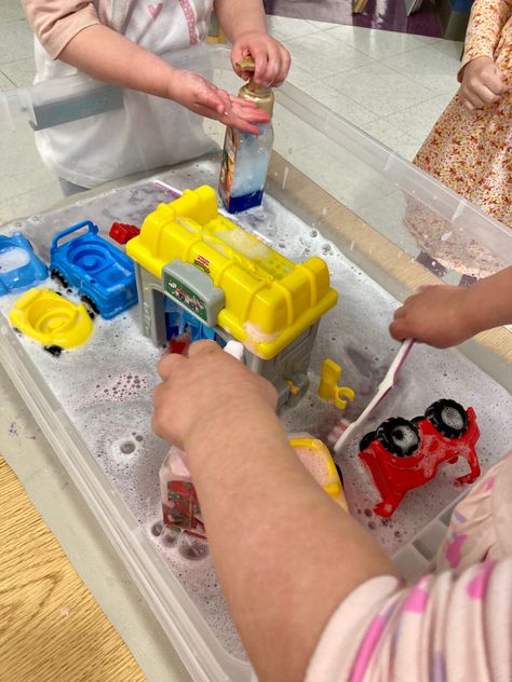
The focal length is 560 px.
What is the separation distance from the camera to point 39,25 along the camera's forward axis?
0.61m

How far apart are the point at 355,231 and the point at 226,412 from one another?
1.81ft

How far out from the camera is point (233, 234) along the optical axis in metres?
0.57

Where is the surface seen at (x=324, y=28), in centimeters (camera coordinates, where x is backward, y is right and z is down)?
(-188, 23, -105)

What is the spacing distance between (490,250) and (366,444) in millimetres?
273

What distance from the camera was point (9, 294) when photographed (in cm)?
66

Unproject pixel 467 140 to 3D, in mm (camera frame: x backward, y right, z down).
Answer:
(-767, 289, -274)

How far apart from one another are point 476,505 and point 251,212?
55cm

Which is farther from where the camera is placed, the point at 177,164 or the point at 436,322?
the point at 177,164

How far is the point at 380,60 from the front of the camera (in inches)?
69.5

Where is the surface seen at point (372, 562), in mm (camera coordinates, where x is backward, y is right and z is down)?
(-254, 53, 101)

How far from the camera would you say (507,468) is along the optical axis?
1.12 feet

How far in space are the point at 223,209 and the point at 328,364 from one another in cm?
30

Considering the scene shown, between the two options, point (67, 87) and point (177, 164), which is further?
point (177, 164)

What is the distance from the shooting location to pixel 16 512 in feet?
1.68

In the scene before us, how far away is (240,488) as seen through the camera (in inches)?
11.0

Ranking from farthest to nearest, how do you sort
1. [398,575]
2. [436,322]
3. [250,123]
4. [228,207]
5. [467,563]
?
[228,207] > [250,123] > [436,322] > [467,563] > [398,575]

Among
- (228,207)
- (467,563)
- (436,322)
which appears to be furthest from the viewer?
(228,207)

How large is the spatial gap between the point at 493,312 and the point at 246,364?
22cm

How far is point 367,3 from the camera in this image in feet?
6.66

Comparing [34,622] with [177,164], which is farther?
[177,164]

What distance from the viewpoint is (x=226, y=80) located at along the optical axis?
0.81 metres

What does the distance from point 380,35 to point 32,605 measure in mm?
2011
